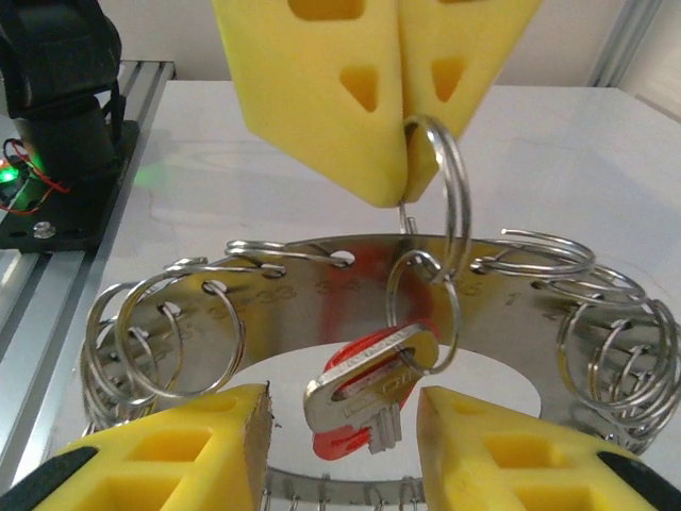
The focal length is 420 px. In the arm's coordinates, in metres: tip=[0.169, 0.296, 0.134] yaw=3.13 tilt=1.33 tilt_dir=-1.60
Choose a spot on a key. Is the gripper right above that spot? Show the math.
Key: at (367, 385)
Going straight down, the gripper lands at: (344, 405)
Error right in the picture ≈ 0.003 m
Error up in the picture ≈ -0.003 m
Picture right, in the arm's axes = (cos(yaw), sin(yaw)) = (cos(3.13), sin(3.13)) = (-1.000, 0.012)
Picture up, in the arm's axes = (-sin(yaw), cos(yaw)) = (-0.012, -1.000)
Move = error right × picture right + error up × picture up = 0.003 × (-1.000, 0.012) + (-0.003) × (-0.012, -1.000) = (-0.003, 0.003) m
Goal = tip + move = (0.169, 0.296) + (-0.003, 0.003) = (0.166, 0.299) m
Distance to move = √((-0.003)² + 0.003²) = 0.004 m
Lined up (within 0.02 m)? 0.004 < 0.02, so yes
